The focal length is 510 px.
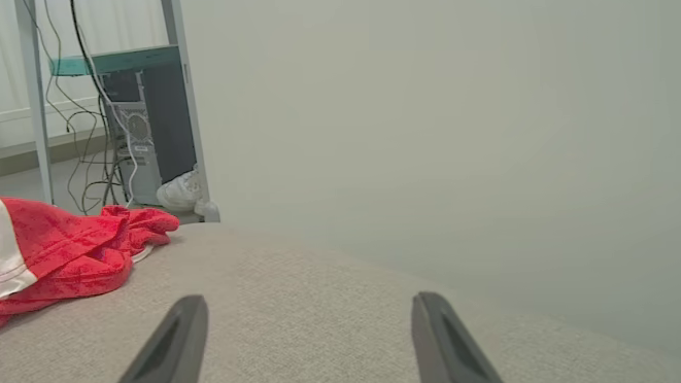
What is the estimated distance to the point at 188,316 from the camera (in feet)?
0.304

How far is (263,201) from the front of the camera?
90.6cm

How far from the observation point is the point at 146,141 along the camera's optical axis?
1.521m

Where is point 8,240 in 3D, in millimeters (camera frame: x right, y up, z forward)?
(-238, -34, 347)

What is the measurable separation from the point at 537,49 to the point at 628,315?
30.0 cm

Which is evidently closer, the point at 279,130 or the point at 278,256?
the point at 278,256

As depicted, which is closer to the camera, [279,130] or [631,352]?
[631,352]

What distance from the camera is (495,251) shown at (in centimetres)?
64.3

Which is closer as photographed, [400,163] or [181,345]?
[181,345]

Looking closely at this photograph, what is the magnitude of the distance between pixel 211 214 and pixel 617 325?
0.721 metres

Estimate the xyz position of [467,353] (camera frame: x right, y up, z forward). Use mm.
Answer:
(22, -28, 87)

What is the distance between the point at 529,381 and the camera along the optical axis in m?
0.273

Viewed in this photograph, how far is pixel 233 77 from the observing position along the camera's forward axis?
2.865ft

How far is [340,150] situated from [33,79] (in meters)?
1.298

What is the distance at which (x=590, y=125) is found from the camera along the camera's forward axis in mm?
547

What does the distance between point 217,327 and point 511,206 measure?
1.340 feet

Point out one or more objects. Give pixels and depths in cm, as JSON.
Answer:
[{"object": "garment", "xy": [25, 259], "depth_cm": 35.7}]

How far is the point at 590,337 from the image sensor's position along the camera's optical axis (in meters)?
0.325
